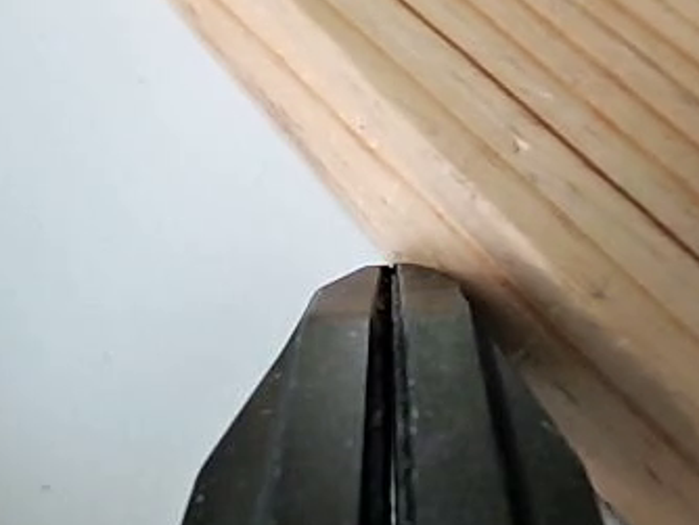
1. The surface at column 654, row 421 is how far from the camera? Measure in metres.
0.076 metres.
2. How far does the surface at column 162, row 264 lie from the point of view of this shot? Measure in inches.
4.1 inches.
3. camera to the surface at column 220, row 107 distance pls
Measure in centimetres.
11.8 centimetres.
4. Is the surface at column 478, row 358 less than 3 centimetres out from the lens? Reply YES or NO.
NO.
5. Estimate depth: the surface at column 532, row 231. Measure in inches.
3.1 inches.
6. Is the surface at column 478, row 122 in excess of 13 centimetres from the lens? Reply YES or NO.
NO.
